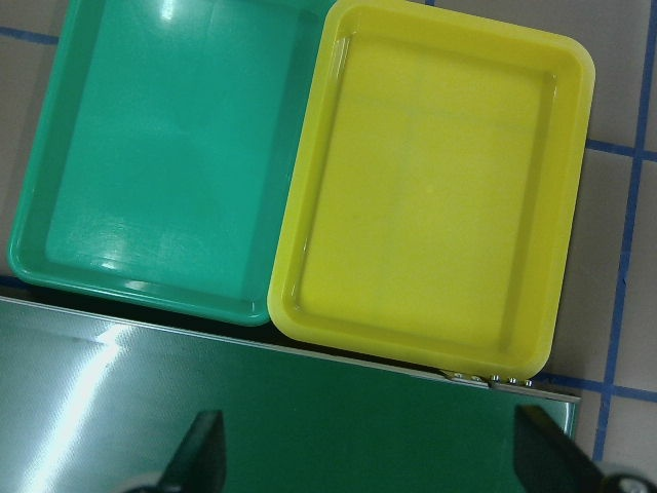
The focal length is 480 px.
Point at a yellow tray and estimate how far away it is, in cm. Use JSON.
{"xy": [423, 245], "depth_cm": 46.2}
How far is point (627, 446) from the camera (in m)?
0.46
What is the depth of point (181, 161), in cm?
46.0
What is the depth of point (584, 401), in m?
0.46
